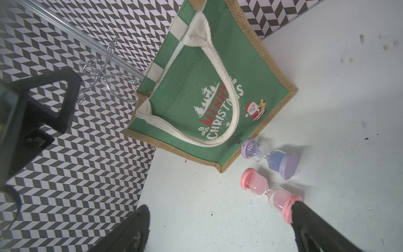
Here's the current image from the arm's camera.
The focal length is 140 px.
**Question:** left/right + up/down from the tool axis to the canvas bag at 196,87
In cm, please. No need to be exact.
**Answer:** 3cm left and 5cm up.

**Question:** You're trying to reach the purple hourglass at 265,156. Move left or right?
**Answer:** Right.

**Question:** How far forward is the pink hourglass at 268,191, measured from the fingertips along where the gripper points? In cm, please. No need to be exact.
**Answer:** 12cm.

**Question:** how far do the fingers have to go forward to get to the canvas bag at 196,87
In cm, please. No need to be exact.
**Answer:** 16cm.

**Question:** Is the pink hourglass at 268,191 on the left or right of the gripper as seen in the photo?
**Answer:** Right.

